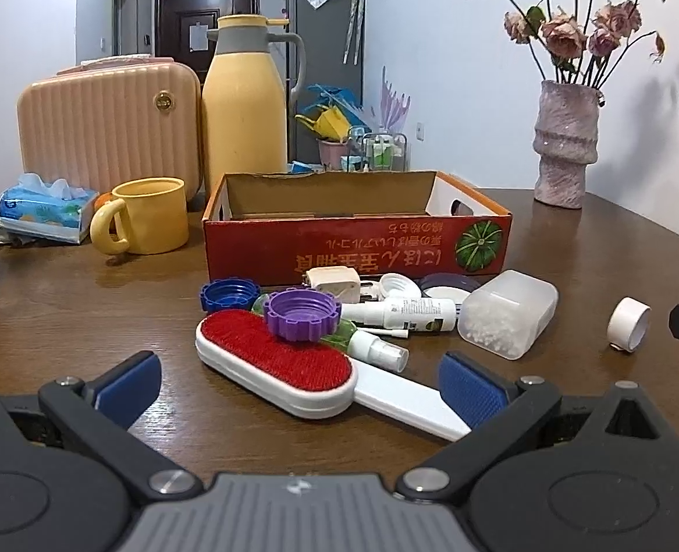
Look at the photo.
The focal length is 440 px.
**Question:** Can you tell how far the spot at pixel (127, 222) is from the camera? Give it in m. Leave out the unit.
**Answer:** 0.480

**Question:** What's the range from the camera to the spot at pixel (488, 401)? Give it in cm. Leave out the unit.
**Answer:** 11.3

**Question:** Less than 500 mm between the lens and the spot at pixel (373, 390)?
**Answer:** yes

